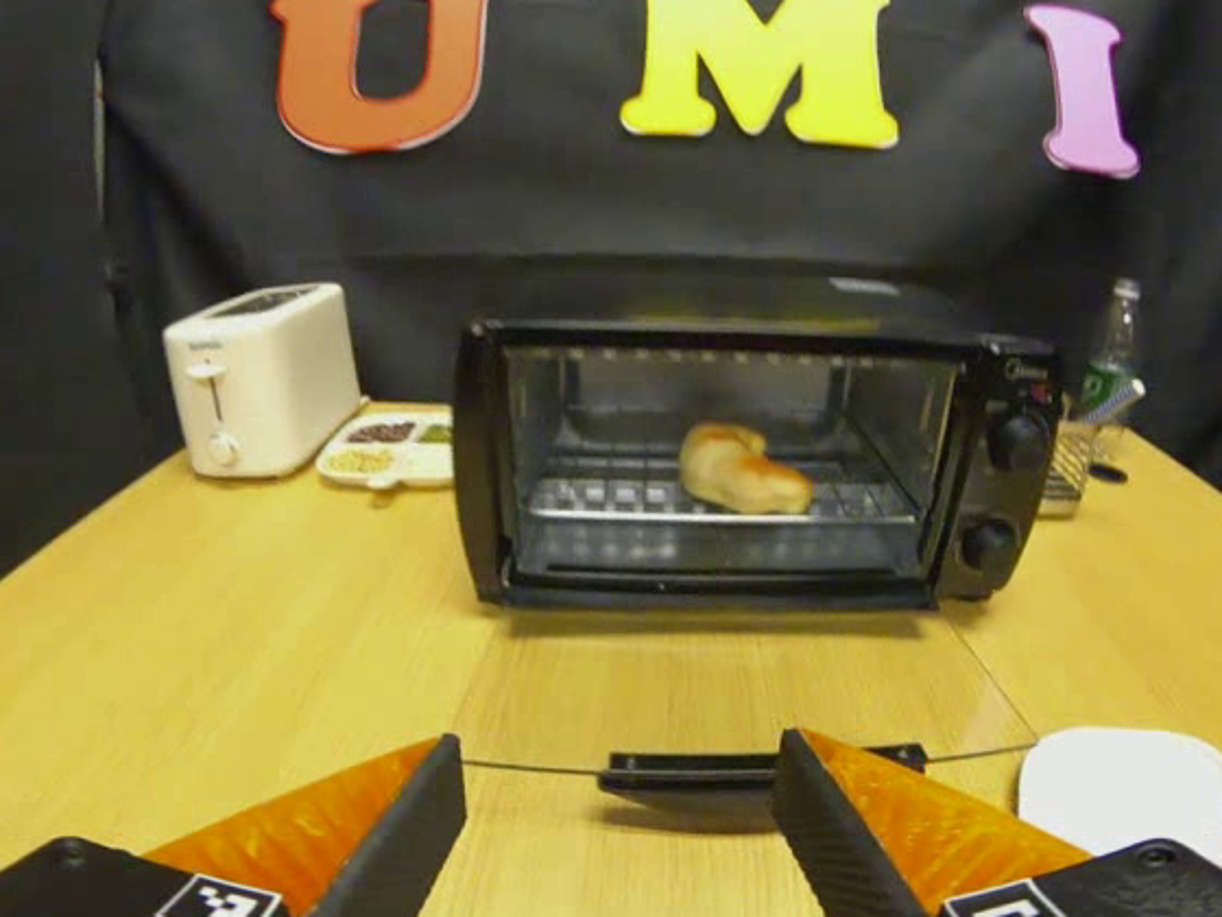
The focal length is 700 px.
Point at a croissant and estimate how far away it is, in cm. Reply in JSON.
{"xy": [738, 481], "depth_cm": 38.0}
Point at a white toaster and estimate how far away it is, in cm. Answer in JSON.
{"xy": [262, 350], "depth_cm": 49.3}
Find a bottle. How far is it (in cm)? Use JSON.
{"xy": [1096, 420], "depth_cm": 47.3}
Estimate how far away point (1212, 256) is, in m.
0.701
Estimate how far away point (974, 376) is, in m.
0.328
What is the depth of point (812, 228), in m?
0.756
